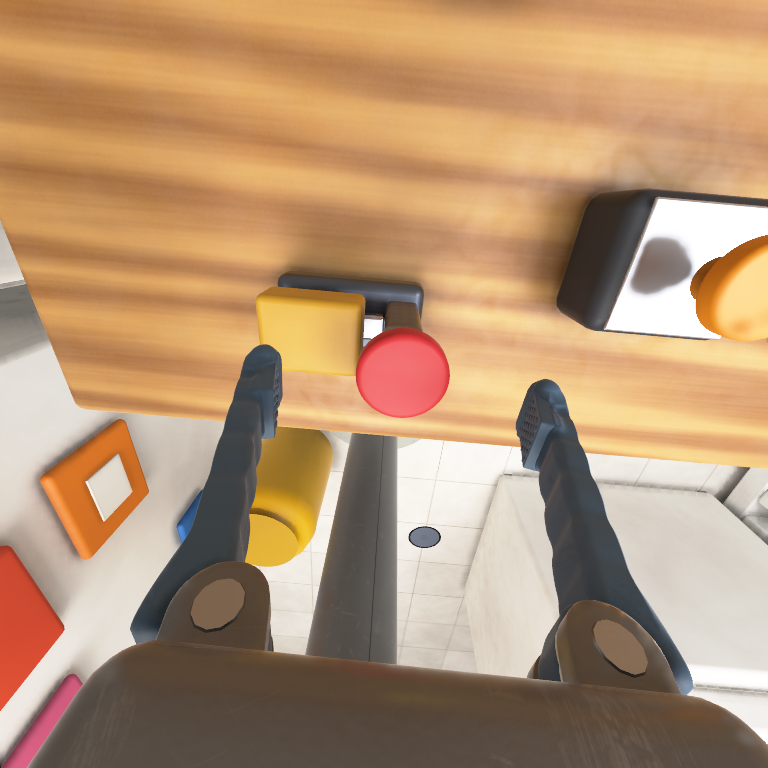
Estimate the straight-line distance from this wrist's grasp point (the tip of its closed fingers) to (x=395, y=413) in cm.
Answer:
2.0

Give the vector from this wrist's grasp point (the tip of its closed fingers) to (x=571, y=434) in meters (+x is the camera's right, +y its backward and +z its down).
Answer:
(0.066, 0.041, 0.018)

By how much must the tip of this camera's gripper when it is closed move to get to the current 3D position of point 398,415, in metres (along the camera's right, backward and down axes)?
(-0.002, -0.015, 0.016)

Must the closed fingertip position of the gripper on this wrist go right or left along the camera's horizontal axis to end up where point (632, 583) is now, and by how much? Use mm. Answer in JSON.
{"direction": "right", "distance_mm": 49}

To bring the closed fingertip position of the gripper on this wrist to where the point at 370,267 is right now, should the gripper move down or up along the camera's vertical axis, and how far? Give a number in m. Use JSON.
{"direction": "up", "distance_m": 0.100}

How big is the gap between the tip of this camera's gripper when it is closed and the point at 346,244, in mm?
156

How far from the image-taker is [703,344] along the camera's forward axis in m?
0.299

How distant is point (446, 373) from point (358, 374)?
4.7cm

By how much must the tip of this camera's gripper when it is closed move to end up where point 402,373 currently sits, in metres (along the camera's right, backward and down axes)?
(0.000, -0.002, -0.008)

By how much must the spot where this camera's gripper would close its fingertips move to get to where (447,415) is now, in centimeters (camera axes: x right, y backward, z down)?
(5.6, -16.7, 3.0)

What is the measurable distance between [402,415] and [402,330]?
4.9 cm

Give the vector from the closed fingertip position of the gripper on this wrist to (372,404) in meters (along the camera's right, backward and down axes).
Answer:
(-0.016, -0.012, 0.009)

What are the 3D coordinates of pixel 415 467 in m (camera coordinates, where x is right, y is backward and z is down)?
(0.145, -1.528, 0.383)

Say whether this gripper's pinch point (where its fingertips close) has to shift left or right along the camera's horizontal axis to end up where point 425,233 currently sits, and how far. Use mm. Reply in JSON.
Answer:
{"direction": "right", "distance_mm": 23}

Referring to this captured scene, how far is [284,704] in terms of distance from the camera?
0.043 m

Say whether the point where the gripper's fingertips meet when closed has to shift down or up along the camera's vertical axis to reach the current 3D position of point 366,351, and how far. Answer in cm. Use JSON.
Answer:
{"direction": "up", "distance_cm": 1.9}

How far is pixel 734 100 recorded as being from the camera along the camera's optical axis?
0.221 meters

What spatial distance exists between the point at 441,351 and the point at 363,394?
4.9 centimetres

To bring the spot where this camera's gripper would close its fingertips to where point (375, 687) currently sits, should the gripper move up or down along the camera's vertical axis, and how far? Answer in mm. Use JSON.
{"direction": "down", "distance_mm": 40}

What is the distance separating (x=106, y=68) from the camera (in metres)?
0.226
